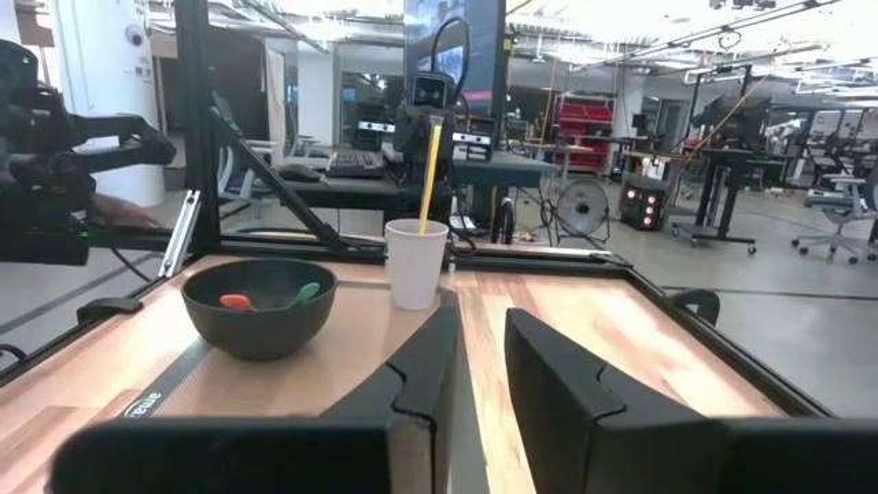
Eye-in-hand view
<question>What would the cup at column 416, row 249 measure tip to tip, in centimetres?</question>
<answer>Roughly 12.7 cm at its longest.</answer>
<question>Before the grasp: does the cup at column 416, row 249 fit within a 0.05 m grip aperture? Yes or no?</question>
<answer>no</answer>
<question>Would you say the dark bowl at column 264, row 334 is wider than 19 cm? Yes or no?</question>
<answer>no</answer>
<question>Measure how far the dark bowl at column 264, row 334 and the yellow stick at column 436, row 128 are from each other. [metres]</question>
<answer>I get 0.287 m.</answer>
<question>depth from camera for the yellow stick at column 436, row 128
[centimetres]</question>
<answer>50.8 cm, roughly.</answer>
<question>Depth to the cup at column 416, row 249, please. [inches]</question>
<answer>Looks like 22.2 in.</answer>
